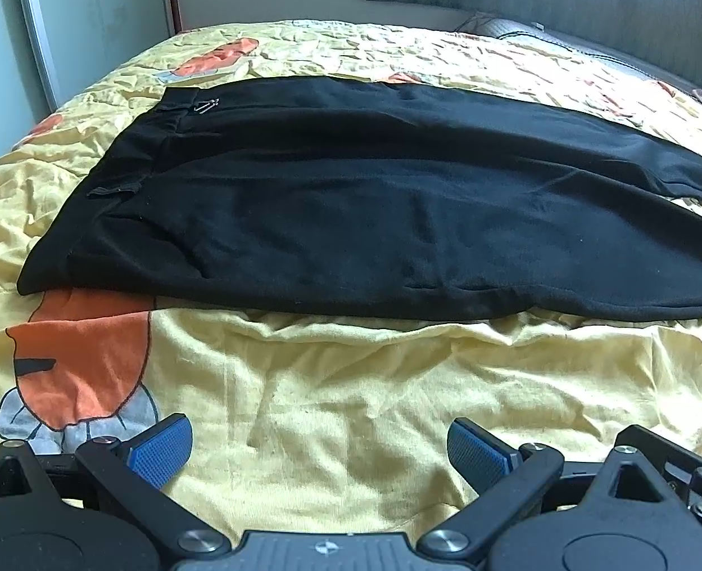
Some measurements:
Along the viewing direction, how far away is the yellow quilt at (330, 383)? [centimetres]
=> 17.1cm
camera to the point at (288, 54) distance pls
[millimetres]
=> 529mm
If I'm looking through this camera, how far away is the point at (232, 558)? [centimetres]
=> 5.1cm
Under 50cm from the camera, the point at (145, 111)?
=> yes
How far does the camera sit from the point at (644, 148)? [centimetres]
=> 39.9cm
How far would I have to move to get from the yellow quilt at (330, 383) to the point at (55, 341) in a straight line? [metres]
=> 0.140m
